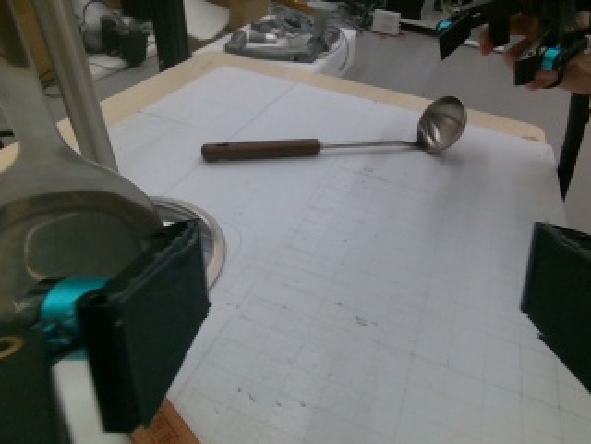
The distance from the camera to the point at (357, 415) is 23.4 centimetres.
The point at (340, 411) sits 23.6 centimetres from the camera.
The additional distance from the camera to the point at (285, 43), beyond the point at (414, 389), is 176.9 centimetres.
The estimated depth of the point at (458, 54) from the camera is 277.1 centimetres.
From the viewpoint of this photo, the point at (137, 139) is 45.5 centimetres away.
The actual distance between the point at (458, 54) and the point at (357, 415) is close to 307.0 centimetres.
